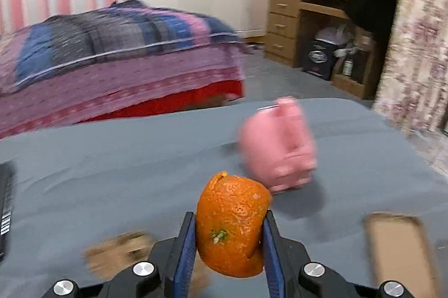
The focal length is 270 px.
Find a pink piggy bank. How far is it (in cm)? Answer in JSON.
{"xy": [280, 151], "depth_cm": 25.6}
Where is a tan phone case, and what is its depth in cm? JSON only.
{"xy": [403, 263], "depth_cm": 20.3}
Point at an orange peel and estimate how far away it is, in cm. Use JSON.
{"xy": [232, 225], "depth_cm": 10.0}
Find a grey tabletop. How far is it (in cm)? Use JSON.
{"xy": [63, 165], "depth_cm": 29.4}
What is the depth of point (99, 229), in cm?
23.0
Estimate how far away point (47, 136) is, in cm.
34.1
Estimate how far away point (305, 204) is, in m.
0.271
